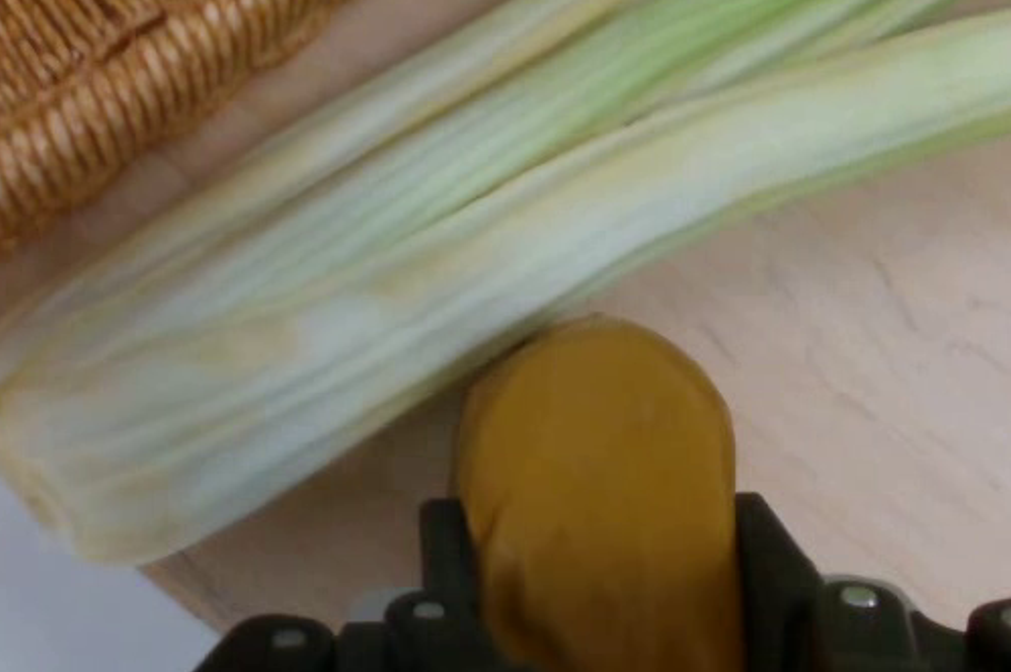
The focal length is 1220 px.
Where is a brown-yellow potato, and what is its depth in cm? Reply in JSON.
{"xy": [598, 527], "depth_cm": 17.8}
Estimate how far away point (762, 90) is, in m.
0.220
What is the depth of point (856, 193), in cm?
25.5
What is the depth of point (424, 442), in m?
0.242
